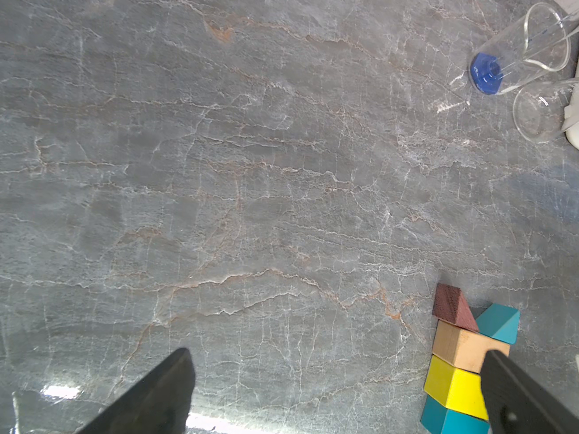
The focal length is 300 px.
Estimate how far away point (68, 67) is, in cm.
18.8
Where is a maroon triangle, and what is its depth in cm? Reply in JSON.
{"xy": [451, 309], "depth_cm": 25.3}
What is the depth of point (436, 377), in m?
0.256
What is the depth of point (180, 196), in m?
0.206
